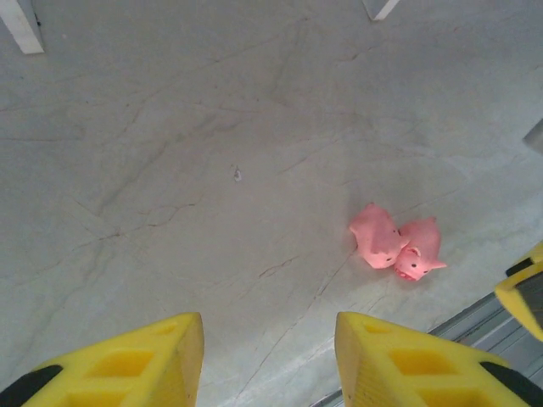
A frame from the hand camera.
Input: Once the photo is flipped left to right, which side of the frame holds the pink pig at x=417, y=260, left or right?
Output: left
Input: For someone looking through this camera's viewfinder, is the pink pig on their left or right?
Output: right
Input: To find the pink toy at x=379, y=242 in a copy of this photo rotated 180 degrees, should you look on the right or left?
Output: left
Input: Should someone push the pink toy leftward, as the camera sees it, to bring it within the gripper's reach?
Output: yes
